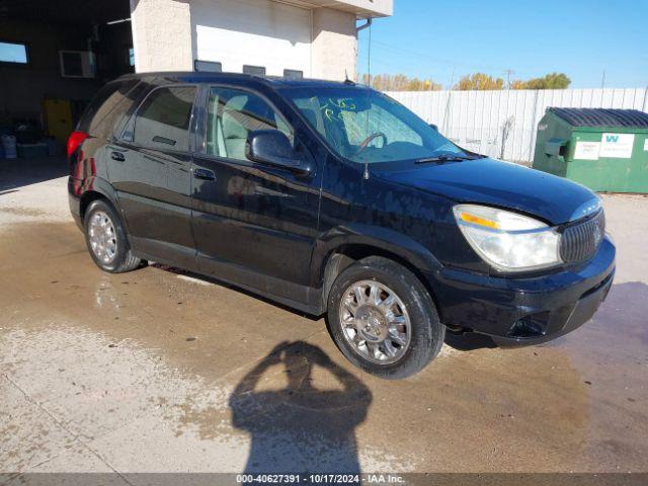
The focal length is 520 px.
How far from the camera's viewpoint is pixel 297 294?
365cm

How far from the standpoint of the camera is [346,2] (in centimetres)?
1076

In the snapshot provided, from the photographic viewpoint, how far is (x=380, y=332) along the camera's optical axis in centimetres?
326

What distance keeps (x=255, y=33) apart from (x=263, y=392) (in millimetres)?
8706

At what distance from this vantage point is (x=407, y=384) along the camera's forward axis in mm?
3287

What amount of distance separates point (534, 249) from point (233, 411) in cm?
189

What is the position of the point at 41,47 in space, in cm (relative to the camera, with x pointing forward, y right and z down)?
(2048, -1113, -770)

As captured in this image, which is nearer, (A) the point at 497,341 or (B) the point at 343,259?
(A) the point at 497,341

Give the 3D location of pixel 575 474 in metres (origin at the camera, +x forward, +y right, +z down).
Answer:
(2.52, 1.22, 1.12)

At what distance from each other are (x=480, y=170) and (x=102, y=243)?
12.0 feet

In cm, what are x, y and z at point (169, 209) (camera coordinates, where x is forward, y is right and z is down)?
(428, -127, -28)

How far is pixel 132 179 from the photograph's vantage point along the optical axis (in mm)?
4551

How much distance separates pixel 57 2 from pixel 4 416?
1744 centimetres

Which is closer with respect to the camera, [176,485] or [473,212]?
[176,485]

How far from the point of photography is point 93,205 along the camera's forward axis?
511cm

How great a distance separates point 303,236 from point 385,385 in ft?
3.59

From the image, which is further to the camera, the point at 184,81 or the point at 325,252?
the point at 184,81

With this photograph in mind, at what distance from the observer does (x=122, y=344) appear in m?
3.72

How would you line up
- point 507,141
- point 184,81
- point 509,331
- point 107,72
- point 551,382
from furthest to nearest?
1. point 107,72
2. point 507,141
3. point 184,81
4. point 551,382
5. point 509,331

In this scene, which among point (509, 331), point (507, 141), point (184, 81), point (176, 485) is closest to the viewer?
point (176, 485)

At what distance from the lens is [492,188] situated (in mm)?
3057

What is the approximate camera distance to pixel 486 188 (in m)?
3.04

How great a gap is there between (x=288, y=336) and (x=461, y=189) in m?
1.71
